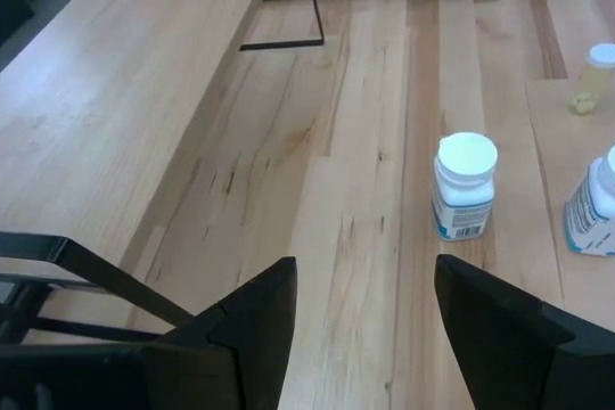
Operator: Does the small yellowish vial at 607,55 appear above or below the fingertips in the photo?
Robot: The small yellowish vial at 607,55 appears above the fingertips in the photo.
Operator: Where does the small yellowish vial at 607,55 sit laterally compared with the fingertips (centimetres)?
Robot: It comes to 22.2 centimetres right.
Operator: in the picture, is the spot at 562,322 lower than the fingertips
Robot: Yes.
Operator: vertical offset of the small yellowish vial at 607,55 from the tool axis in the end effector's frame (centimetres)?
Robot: Shift 7.2 centimetres up.
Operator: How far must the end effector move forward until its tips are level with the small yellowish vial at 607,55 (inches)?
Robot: 9.4 inches or so.
